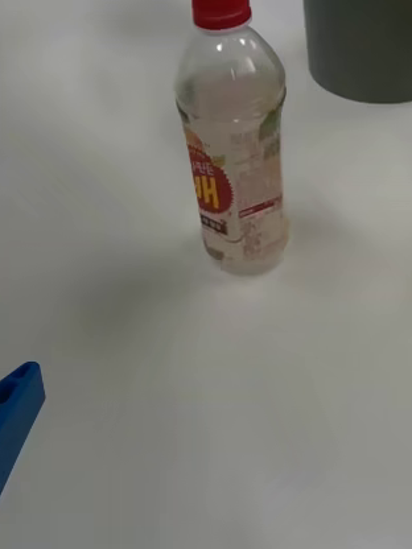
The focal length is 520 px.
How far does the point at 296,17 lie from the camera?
649 mm

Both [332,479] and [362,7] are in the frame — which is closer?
[332,479]

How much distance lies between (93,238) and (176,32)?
14.55 inches

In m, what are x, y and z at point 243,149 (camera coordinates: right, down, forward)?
(0.023, -0.075, 0.305)

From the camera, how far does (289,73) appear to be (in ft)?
1.87

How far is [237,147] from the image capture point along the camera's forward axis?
302mm

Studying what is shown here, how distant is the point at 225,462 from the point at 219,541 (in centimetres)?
4.1

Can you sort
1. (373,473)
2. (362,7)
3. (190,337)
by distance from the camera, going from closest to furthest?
(373,473)
(190,337)
(362,7)

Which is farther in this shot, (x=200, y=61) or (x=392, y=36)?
(x=392, y=36)

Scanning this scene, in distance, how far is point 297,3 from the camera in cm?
67.8

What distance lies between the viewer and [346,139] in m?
0.48

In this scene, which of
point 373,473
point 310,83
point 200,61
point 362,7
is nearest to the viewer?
point 200,61

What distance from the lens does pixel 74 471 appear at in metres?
0.32

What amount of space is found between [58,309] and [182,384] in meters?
0.11

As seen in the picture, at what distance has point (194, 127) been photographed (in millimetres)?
301

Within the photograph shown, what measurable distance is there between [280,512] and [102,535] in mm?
97

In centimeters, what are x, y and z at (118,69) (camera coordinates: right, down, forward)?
(-10.7, -25.0, 61.5)

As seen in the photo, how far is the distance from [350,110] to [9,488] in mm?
437

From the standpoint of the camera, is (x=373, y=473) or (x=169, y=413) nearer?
(x=373, y=473)

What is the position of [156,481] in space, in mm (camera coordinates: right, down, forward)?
(-28, 117, 311)

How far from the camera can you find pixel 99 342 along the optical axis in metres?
0.37

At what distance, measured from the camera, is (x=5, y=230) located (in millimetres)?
453

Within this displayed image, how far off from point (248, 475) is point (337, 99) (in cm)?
38.8
